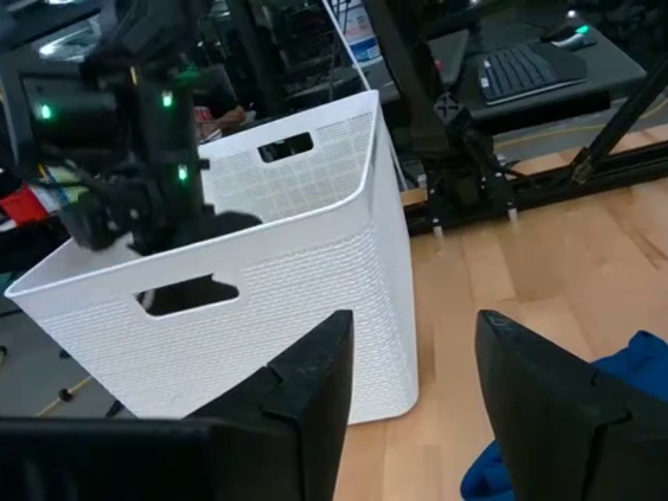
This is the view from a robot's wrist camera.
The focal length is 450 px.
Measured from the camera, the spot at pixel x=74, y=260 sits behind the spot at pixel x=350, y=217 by 13.4 cm.
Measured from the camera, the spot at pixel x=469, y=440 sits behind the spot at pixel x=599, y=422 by 29.7 cm.
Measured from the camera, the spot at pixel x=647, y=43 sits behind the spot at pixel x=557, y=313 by 283.5 cm.
